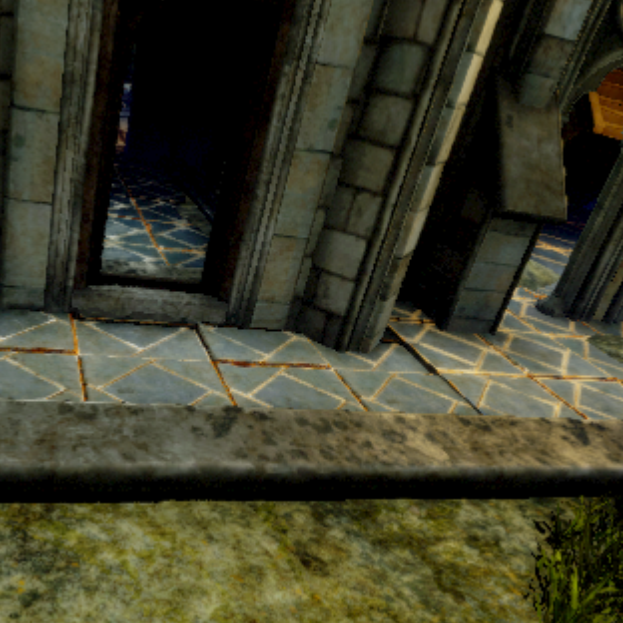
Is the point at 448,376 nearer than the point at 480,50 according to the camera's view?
No

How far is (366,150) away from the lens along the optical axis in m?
5.59

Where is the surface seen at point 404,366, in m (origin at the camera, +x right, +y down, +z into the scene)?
(0.82, 0.54, 6.18)

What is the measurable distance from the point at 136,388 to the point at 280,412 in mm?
1044

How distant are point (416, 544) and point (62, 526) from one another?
2.10 meters

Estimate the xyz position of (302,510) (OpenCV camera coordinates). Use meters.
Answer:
(-0.07, 1.26, 3.96)

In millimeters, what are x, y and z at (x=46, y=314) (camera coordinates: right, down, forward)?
(-2235, 27, 5099)

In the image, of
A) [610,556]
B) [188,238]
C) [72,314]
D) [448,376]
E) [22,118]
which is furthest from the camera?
[188,238]

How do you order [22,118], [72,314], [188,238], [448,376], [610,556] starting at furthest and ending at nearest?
[188,238]
[448,376]
[72,314]
[22,118]
[610,556]

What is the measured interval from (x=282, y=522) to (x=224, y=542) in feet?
1.51

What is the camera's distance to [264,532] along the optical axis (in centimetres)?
362

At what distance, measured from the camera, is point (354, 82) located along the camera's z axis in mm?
5432

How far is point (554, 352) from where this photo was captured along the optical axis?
743 centimetres

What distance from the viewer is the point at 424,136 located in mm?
5538

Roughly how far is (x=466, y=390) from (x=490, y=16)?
9.69 feet

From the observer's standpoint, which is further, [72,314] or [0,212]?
[72,314]

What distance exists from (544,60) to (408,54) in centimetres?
208

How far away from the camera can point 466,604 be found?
346cm

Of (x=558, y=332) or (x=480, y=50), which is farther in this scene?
(x=558, y=332)

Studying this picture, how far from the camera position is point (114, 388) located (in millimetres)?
4347

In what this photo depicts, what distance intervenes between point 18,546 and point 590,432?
4497 mm

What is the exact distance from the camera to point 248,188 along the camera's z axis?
5.47m

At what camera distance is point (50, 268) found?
194 inches
